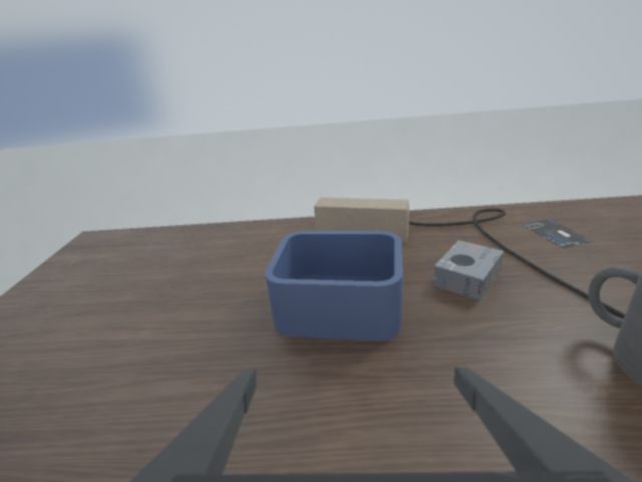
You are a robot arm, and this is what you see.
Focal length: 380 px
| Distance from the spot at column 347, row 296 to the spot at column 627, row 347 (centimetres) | 26 centimetres |
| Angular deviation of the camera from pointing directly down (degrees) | 62° |
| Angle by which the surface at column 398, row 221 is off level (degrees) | 90° |
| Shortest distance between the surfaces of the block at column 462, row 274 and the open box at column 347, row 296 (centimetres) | 4 centimetres |
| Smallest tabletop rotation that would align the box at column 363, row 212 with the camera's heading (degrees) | 72° |
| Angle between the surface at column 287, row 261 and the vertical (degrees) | 0° |
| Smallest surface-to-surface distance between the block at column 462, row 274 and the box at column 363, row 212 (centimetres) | 8 centimetres |
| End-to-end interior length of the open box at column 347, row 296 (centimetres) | 13 centimetres |
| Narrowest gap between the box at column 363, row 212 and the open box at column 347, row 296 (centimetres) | 11 centimetres |
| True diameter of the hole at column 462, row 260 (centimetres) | 3 centimetres |
